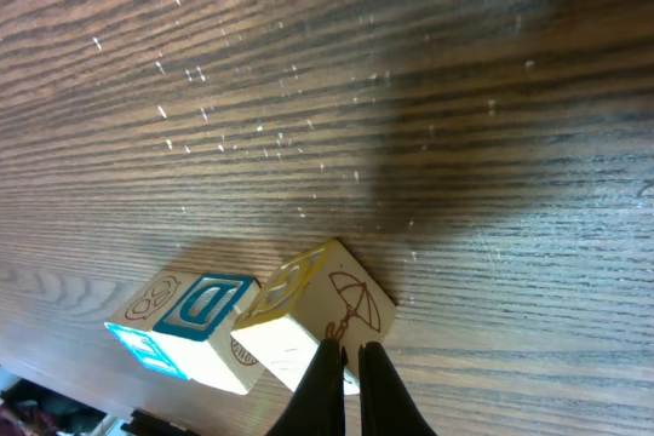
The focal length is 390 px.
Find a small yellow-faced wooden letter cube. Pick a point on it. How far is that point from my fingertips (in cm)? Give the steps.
Where the fingertips would meet: at (361, 360), depth: about 9.5 cm
Small yellow-faced wooden letter cube: at (321, 300), depth: about 10.3 cm
Forward = object depth - fingertip depth = 10.3 - 9.5 = 0.8 cm
Right of the fingertips: about -1.0 cm
Down from the fingertips: about -1.3 cm
Total distance = sqrt(forward^2 + right^2 + down^2) = sqrt(0.8^2 + (-1.0)^2 + (-1.3)^2) = 1.8 cm
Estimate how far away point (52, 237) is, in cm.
20.2
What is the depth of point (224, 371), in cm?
13.5
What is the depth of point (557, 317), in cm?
10.0
